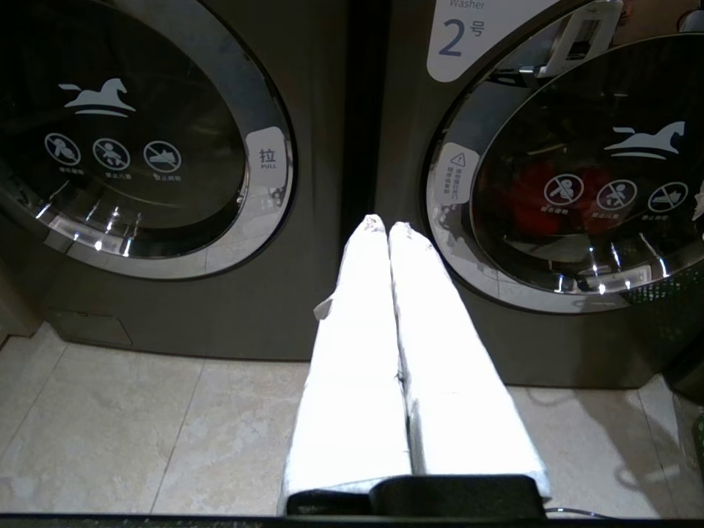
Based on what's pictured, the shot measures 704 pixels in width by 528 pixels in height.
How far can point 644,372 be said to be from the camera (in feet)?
3.490

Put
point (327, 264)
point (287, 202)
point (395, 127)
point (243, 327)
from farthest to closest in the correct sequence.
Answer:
point (243, 327)
point (327, 264)
point (287, 202)
point (395, 127)

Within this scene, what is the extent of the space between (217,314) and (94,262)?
0.840 ft

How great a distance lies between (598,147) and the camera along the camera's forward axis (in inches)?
25.96

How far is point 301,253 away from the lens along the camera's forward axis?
34.20 inches

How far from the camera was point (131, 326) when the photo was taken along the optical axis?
1.056 metres

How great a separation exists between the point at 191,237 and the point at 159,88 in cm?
28.0

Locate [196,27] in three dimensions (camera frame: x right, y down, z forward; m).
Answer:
(-0.188, -0.285, 0.574)

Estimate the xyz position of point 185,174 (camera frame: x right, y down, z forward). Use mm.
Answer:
(-262, -140, 744)

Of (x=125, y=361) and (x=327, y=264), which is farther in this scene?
(x=125, y=361)

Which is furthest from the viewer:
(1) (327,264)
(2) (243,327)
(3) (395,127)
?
(2) (243,327)

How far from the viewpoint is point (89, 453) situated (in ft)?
3.273

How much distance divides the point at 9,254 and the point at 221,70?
610 mm

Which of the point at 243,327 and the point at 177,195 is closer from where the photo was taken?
the point at 177,195

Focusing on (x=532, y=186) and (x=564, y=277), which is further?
(x=564, y=277)

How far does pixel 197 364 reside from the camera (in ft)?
3.749

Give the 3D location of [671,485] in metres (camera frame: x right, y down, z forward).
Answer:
(0.656, 0.457, 0.989)

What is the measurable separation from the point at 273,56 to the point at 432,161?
25.6 cm

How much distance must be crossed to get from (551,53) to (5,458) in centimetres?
123.9

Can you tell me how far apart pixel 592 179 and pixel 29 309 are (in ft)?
3.855

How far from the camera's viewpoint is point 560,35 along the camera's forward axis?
0.548 metres

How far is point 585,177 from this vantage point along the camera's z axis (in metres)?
0.697

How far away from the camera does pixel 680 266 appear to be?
80.5 centimetres
